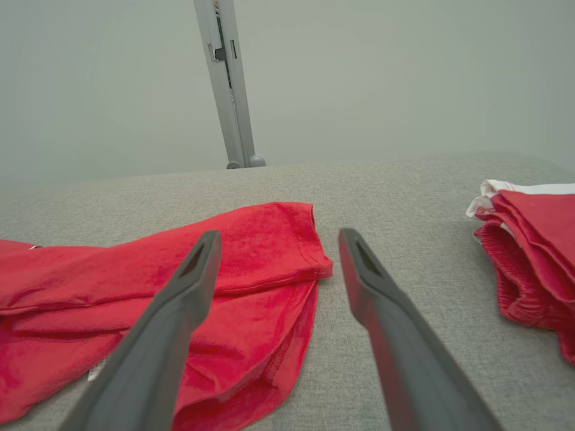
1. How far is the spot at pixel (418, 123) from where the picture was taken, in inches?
Its depth is about 27.2 in.
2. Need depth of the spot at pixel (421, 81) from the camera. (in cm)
It's about 63.9 cm away.
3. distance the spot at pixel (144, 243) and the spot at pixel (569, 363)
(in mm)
Estimated: 290 mm.
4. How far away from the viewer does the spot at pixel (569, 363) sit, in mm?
Estimated at 180 mm.
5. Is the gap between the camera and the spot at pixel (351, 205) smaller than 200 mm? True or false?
False.
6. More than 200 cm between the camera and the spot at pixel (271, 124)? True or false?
False.
